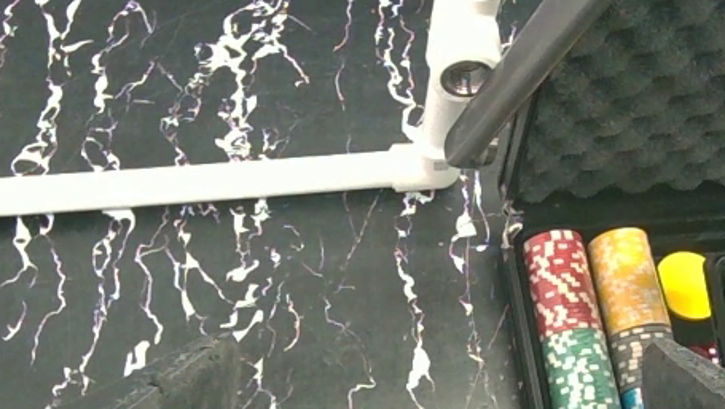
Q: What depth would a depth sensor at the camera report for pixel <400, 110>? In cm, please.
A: 54.1 centimeters
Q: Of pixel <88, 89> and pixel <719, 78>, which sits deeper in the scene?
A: pixel <88, 89>
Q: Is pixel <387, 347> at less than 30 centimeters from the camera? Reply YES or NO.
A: NO
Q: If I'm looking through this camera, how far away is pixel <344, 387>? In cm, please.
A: 42.9 centimeters
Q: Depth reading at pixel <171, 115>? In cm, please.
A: 54.5 centimeters
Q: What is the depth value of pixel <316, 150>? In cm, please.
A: 52.4 centimeters
